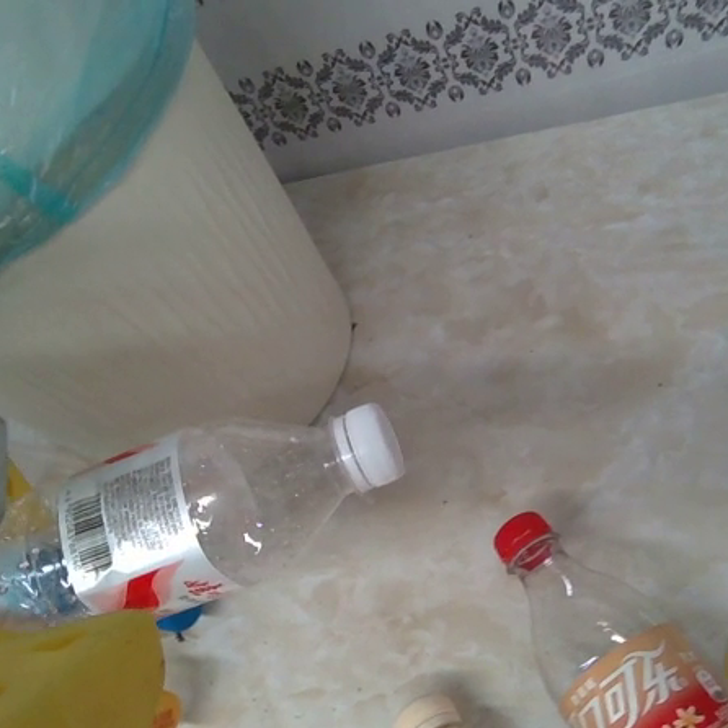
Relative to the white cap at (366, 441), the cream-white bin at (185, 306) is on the left in the image.
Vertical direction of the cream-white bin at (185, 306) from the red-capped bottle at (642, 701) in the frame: up
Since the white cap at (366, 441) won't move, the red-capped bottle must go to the left in the image to meet it.
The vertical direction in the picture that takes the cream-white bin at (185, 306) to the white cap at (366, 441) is down.
